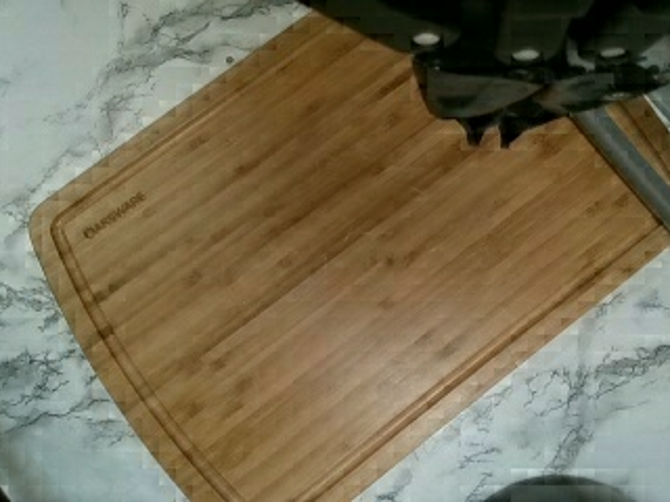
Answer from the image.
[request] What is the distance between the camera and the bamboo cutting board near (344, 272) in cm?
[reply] 45.1 centimeters
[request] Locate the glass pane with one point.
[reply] not in the image
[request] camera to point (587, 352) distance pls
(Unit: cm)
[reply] 44.5 centimeters
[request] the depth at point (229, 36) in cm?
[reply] 48.2 centimeters
